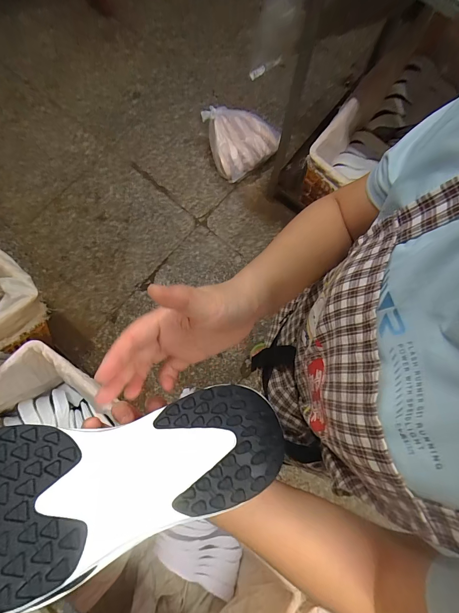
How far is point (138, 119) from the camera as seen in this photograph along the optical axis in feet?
4.857

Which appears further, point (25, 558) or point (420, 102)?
point (420, 102)

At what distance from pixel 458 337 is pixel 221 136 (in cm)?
138.8

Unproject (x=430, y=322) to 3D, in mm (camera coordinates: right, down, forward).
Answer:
(141, 11, 218)

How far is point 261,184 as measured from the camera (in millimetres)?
1459

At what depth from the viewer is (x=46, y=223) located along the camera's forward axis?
1.471m

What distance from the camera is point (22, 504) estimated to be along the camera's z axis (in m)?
0.208

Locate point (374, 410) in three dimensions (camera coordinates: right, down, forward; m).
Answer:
(0.099, 0.071, 0.211)

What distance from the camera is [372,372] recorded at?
0.222 metres

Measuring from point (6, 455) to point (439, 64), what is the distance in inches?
67.07

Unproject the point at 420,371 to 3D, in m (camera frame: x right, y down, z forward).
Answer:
(0.133, 0.046, 0.217)

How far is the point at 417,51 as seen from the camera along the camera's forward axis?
1076mm

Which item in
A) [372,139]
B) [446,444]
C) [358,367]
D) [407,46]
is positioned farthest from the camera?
[372,139]

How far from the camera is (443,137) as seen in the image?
0.217 m

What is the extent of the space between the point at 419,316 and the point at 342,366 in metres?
0.068

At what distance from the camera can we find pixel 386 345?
0.238 m

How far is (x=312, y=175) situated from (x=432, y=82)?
26.88 inches

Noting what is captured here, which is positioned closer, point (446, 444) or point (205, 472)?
point (446, 444)

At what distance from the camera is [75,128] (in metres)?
1.448

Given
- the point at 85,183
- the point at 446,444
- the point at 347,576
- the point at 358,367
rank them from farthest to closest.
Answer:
the point at 85,183 → the point at 347,576 → the point at 358,367 → the point at 446,444

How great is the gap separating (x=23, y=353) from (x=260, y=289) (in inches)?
31.54
